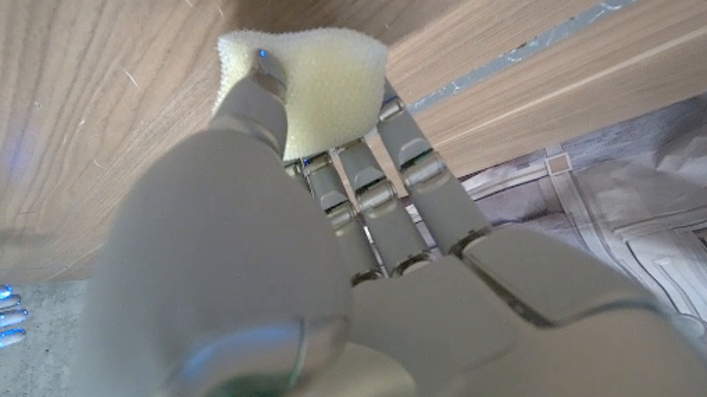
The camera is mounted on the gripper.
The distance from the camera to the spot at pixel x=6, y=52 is 145 millimeters.
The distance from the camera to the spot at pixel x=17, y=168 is 239 millimeters.
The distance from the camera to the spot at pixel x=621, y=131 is 420 millimeters.
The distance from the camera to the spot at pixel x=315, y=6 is 157 millimeters.
